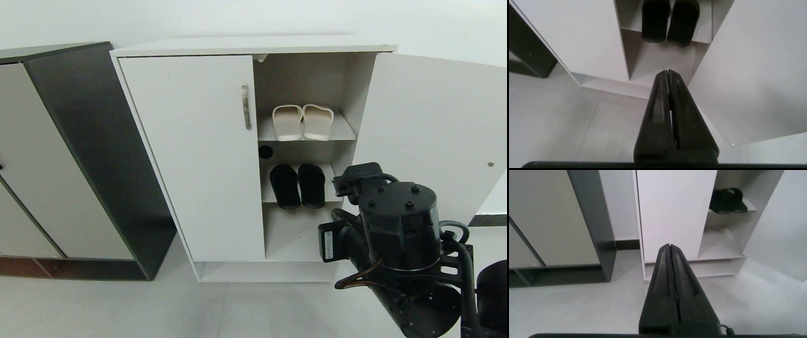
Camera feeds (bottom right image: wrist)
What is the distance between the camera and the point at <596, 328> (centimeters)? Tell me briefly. Relative to the camera, the point at <596, 328> sits at a depth of 61.2 centimeters.
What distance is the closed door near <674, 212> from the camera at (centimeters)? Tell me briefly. The distance between the lens and the closed door near <674, 212> is 54.1 centimeters.
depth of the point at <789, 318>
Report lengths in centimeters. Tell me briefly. The camera is separated from the point at <789, 318> by 65.9 centimeters.
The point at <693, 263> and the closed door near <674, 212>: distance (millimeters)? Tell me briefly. The point at <693, 263> and the closed door near <674, 212> sit about 368 millimeters from each other.
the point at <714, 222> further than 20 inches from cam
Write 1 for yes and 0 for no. 1
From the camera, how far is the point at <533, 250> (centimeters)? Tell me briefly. Seen from the camera, the point at <533, 250> lies at a depth of 60.7 centimeters.
